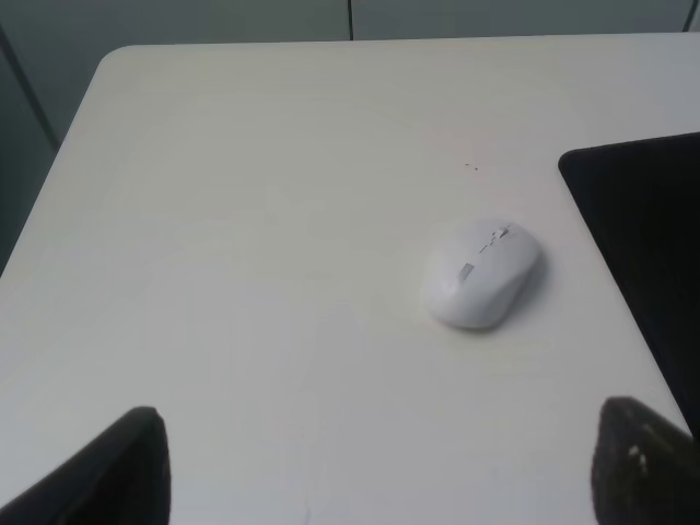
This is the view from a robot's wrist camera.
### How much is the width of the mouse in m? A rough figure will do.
0.06 metres

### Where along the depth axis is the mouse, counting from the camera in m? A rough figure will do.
0.46 metres

